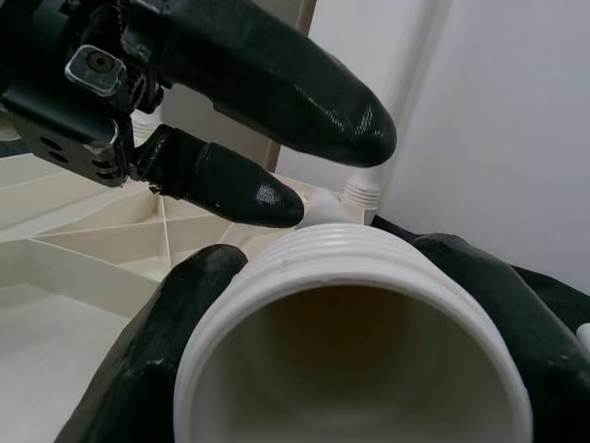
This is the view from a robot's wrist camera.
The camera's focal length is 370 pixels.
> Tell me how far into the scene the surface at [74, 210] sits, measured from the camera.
Maybe 33.0 cm.
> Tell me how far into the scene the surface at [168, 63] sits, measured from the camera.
Maybe 7.7 cm.
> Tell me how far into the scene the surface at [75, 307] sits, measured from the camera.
Maybe 23.1 cm.
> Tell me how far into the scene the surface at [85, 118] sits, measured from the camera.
Maybe 8.6 cm.
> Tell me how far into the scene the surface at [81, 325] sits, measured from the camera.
Maybe 21.8 cm.
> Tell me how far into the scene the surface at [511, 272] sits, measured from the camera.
Maybe 6.6 cm.
